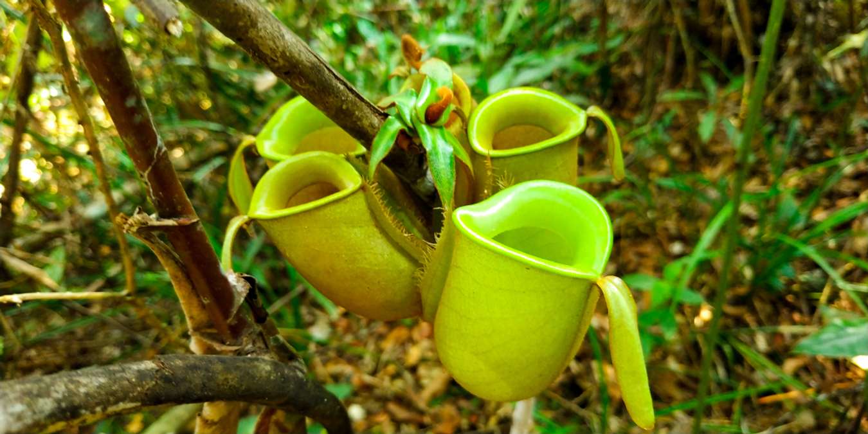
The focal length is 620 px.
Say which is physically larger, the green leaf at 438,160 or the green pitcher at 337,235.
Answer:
Looks like the green pitcher.
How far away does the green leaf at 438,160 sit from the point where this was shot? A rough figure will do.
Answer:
That's 0.20 m.
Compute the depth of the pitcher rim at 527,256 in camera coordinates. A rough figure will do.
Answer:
I'd estimate 0.18 m.
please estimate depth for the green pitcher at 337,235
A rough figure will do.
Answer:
The green pitcher at 337,235 sits about 0.22 m away.
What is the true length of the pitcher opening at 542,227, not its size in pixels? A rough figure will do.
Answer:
I'd say 0.05 m.
